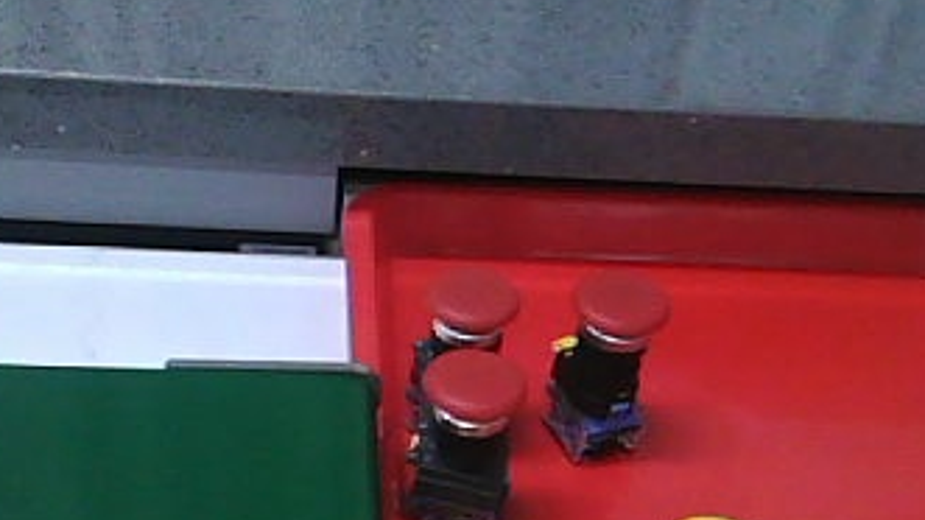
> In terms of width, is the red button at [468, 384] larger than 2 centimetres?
yes
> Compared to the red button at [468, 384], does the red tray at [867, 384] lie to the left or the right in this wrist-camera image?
right
